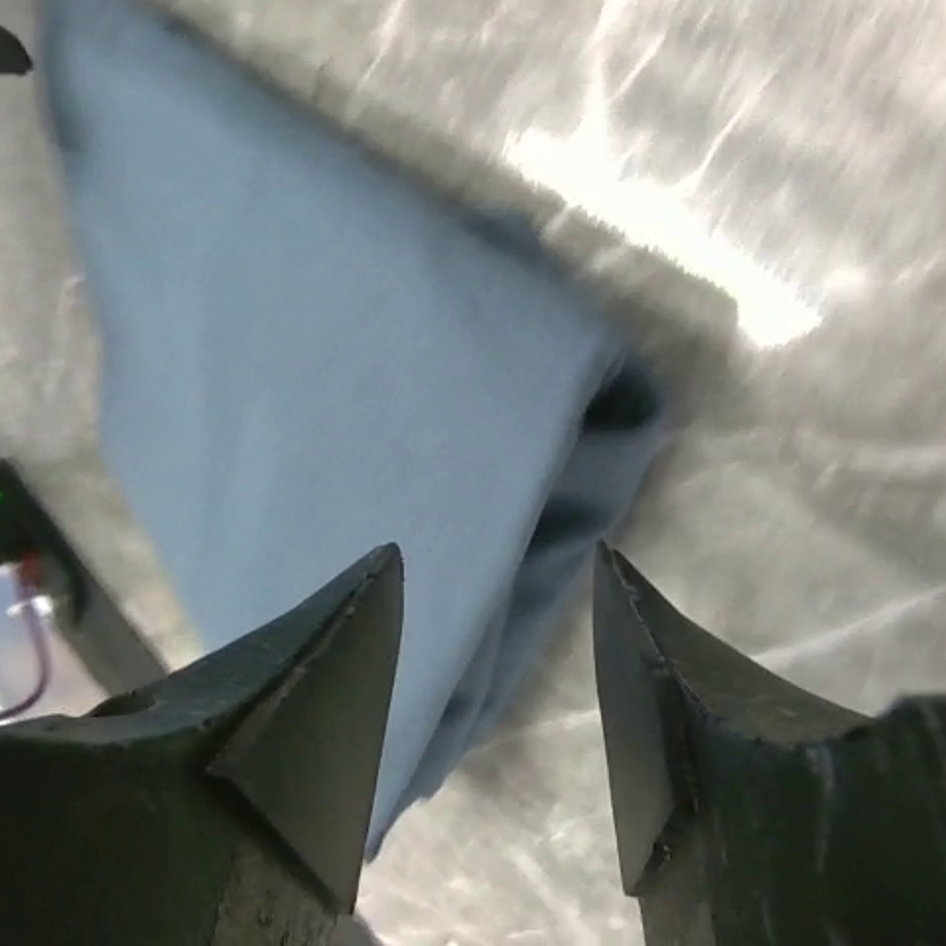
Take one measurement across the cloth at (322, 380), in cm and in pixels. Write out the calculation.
Physical size ≈ 26.7 cm
Edges: (46, 38), (541, 651)
Apparent size = sqrt((541 - 46)^2 + (651 - 38)^2) = 788 px
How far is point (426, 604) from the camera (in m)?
0.205
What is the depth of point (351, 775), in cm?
10.8
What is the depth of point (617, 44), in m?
0.158
